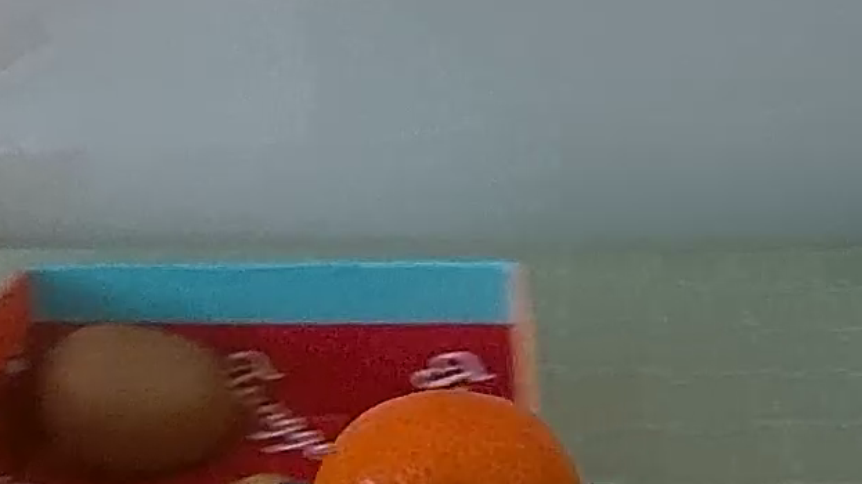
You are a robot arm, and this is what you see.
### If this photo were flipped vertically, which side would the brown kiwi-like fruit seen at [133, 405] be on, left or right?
Left

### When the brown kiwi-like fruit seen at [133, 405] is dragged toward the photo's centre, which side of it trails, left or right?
Left

